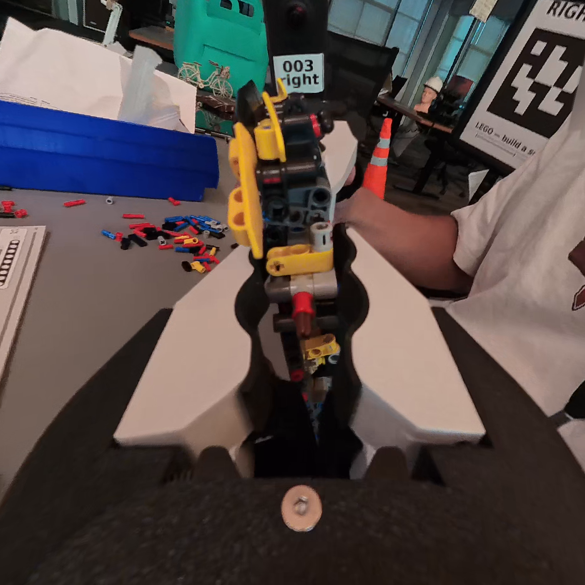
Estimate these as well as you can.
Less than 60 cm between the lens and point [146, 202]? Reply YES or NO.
YES
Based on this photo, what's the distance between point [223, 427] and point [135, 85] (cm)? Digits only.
42.8
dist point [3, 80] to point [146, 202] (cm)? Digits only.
23.5
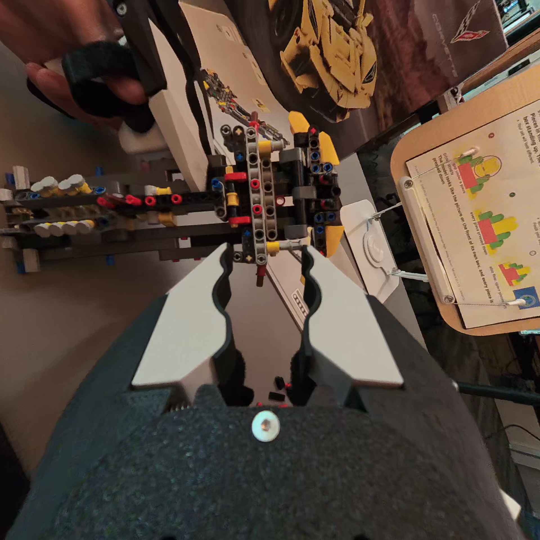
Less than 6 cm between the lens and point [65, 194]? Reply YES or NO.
NO
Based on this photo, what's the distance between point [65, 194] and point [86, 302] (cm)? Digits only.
9.2
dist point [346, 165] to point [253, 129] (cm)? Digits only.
45.4
